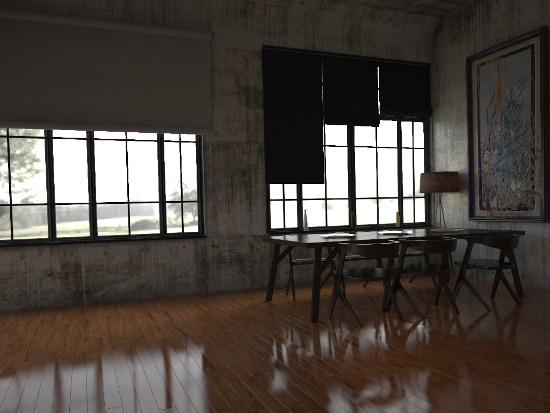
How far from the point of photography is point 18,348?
16.9ft

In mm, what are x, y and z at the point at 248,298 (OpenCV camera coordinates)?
(-419, 1234, 7656)

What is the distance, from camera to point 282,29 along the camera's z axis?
8.79 meters

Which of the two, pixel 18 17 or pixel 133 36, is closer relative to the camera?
pixel 18 17

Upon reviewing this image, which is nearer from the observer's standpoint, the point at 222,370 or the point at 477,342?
the point at 222,370

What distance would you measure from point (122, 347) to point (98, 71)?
466cm

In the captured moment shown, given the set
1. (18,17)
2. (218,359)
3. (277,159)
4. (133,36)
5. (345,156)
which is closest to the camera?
(218,359)

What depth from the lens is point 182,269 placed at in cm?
817

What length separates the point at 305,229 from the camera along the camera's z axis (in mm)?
9012

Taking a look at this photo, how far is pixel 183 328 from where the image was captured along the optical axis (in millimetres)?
5835

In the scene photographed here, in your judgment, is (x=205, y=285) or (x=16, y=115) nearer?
(x=16, y=115)

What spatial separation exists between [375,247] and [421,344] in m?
1.25

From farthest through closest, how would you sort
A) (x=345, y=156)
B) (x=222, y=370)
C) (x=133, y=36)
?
(x=345, y=156)
(x=133, y=36)
(x=222, y=370)

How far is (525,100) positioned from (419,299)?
384 centimetres

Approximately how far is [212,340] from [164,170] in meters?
3.79

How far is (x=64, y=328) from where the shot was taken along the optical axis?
599cm

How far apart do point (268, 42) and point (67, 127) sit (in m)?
3.83

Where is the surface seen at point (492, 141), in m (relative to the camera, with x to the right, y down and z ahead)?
(3.93, -1.45, 8.59)

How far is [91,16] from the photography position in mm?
7561

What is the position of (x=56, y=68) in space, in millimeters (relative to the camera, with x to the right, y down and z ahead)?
(-3376, -2368, 7362)

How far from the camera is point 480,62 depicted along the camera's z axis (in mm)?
8789

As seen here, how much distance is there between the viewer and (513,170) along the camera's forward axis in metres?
8.20

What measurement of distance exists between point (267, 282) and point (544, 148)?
5115mm
